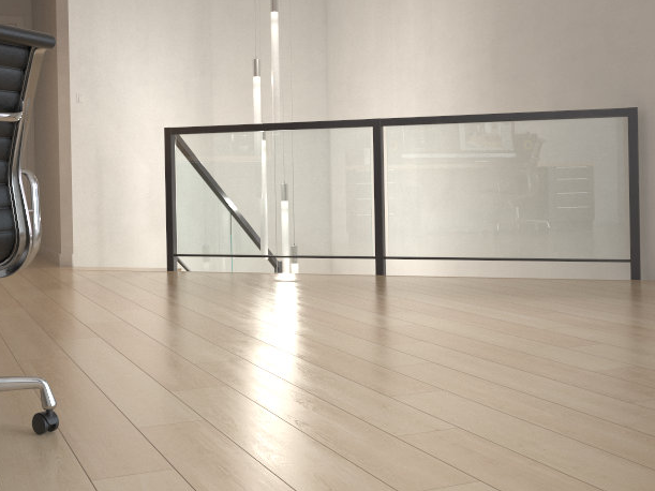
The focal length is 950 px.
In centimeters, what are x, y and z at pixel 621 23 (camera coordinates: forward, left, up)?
(565, -177, 134)

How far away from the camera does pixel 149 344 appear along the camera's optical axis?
3680 mm

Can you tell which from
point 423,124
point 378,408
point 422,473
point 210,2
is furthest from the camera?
point 210,2

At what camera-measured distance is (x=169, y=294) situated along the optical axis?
5.30 metres

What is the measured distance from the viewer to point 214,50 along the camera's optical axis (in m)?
9.16

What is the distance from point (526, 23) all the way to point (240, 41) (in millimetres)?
3581

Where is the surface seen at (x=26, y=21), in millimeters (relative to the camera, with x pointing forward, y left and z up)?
(8437, 2708, 2008)

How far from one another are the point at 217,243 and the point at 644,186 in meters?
2.81

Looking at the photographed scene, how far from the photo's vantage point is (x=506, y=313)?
4.31m

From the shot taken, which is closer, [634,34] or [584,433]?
[584,433]

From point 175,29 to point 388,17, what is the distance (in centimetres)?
193

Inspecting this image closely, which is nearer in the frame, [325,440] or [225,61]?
[325,440]

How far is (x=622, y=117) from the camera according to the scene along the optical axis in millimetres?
5509

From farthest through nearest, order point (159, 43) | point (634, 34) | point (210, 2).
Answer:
point (210, 2) > point (159, 43) > point (634, 34)

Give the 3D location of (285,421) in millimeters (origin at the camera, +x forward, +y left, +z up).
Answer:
(2480, 107, -452)

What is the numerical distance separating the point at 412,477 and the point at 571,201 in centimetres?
393

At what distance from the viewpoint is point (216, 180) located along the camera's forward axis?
21.3 feet

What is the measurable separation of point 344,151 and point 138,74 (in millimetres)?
2621

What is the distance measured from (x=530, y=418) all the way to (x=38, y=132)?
6727 millimetres

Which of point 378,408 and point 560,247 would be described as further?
point 560,247

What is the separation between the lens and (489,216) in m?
5.84

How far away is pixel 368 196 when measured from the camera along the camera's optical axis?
20.1 feet

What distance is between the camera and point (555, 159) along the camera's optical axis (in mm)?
5667
